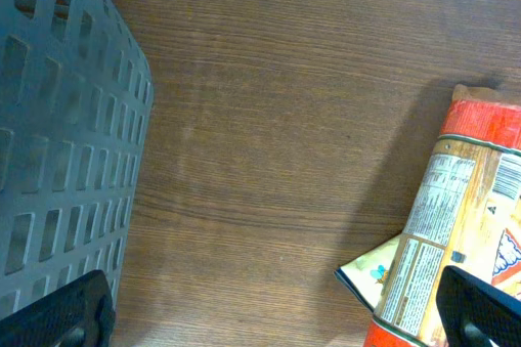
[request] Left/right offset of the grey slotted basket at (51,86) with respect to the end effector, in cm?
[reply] Left by 12.1 cm
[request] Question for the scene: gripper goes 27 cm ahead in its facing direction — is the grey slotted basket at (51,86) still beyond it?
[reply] No
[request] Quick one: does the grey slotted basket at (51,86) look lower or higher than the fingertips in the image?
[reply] Higher
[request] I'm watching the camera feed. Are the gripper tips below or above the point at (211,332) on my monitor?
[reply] Above
